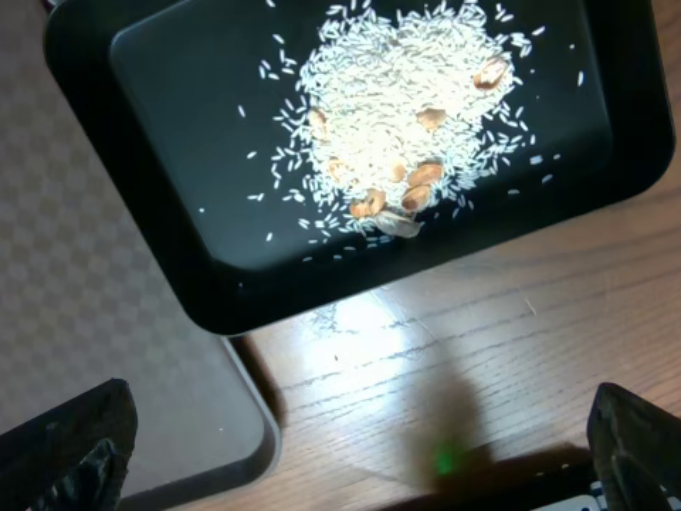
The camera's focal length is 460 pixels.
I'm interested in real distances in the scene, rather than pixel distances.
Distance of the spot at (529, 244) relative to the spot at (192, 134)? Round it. 0.21 m.
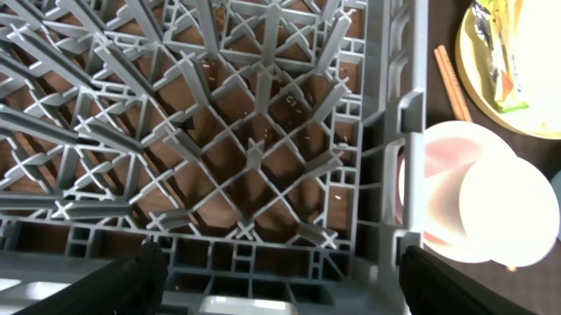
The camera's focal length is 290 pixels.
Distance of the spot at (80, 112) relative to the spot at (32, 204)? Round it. 0.09 m.
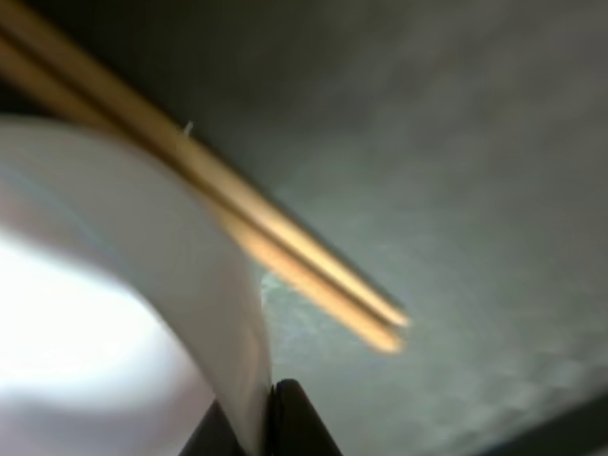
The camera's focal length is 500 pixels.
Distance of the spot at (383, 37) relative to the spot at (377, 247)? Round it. 0.06 m.
